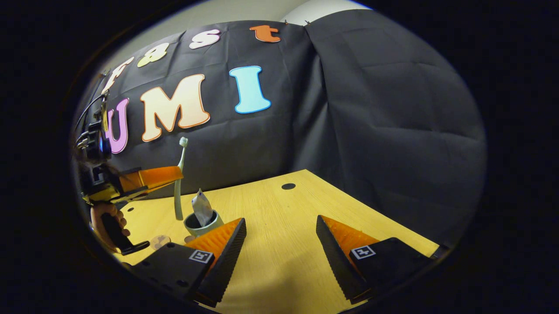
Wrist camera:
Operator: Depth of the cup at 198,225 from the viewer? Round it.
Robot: Approx. 9in.
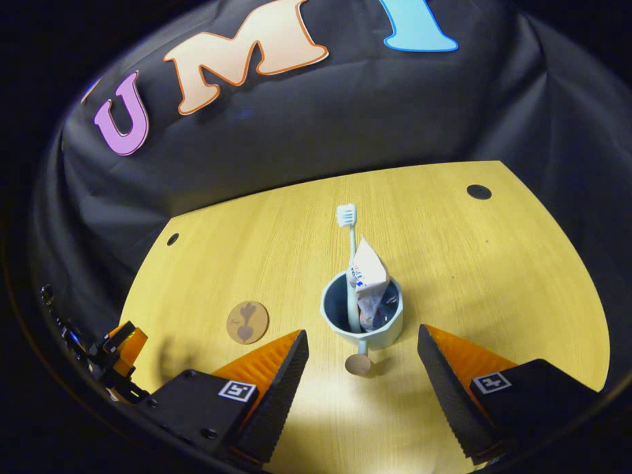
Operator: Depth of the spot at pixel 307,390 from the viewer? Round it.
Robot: Approx. 8in.
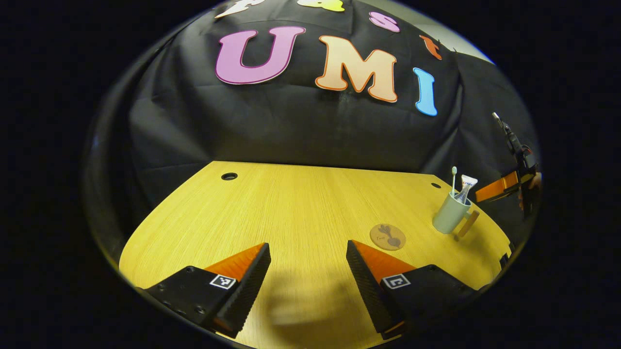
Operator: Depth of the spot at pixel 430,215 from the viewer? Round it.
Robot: Approx. 14in.
